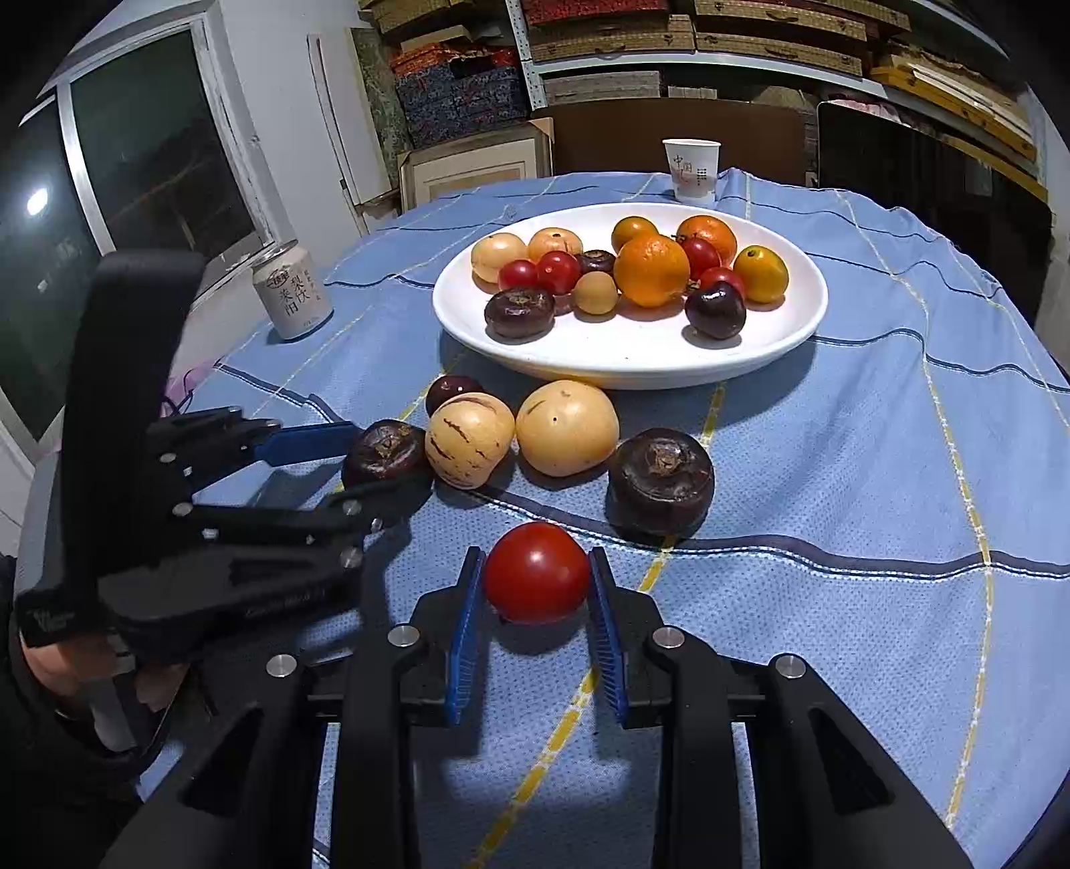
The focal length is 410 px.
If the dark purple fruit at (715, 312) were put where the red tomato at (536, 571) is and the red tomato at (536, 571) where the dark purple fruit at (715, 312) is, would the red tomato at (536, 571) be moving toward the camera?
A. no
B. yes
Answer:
A.
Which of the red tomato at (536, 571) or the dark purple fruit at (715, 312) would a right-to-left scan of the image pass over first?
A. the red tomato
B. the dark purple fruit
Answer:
B.
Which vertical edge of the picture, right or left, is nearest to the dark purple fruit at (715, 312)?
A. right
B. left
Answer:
A.
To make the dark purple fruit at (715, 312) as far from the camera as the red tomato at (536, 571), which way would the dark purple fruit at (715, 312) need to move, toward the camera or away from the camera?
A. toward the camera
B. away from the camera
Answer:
A.
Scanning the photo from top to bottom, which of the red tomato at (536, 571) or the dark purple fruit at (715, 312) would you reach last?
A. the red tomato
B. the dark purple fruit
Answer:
A.
